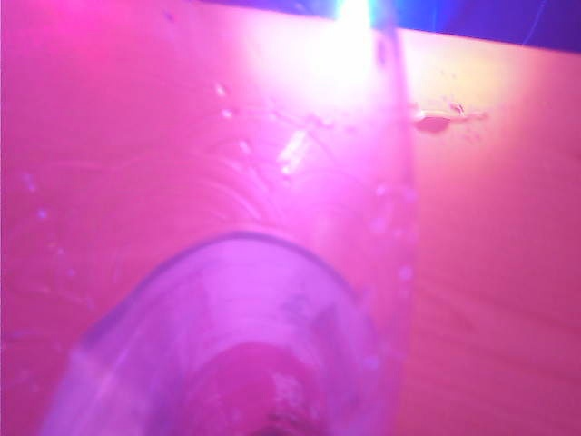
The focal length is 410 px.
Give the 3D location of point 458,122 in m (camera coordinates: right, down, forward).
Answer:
(0.143, -0.083, 0.362)

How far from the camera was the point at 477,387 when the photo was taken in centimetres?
20.1

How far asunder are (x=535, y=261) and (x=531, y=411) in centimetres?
9.6

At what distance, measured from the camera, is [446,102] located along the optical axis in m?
0.386

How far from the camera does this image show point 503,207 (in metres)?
0.286

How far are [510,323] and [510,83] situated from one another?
0.917 ft

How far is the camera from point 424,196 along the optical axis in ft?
0.976

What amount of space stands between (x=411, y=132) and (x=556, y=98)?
0.486ft

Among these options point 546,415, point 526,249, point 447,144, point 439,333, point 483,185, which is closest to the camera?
point 546,415

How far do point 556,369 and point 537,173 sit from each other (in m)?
0.159

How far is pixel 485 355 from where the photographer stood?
0.212 m

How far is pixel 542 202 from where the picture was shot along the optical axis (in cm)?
28.9

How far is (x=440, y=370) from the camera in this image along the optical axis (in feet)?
0.680

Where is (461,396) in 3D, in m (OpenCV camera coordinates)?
(0.079, 0.086, 0.198)

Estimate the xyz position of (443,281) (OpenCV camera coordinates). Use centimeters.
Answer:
(8.7, 3.8, 24.5)

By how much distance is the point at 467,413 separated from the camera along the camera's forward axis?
0.631 feet

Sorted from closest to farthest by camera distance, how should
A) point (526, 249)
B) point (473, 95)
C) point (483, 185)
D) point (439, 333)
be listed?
1. point (439, 333)
2. point (526, 249)
3. point (483, 185)
4. point (473, 95)

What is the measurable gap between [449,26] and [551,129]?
4.662 ft

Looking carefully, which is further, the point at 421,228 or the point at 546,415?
the point at 421,228

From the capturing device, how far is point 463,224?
277mm

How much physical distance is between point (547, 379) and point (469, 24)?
5.312 ft

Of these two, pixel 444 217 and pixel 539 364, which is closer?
pixel 539 364
